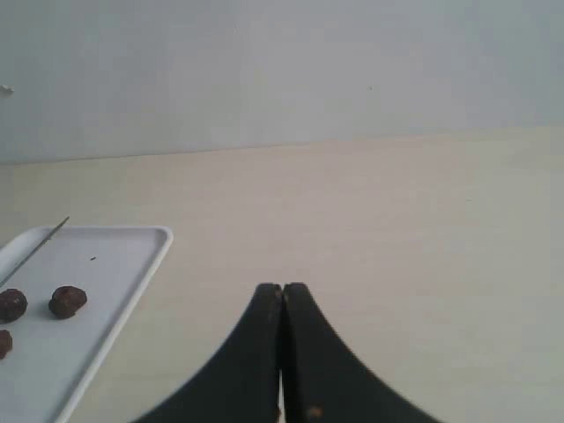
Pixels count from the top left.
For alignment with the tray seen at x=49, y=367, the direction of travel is left.
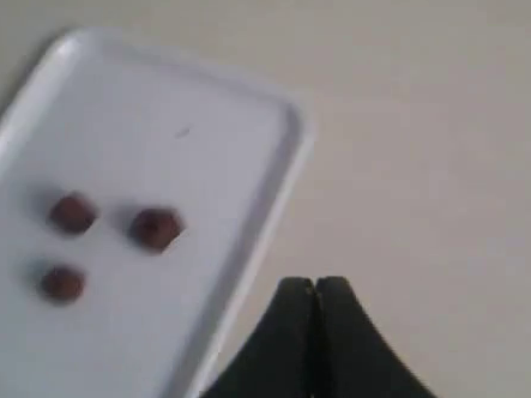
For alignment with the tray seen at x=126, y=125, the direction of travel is left.
